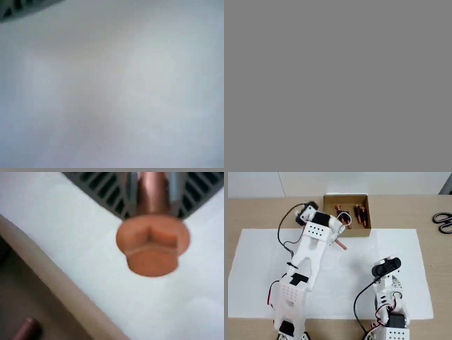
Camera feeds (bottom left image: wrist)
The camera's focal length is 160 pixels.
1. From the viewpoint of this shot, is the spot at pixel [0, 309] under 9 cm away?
No.
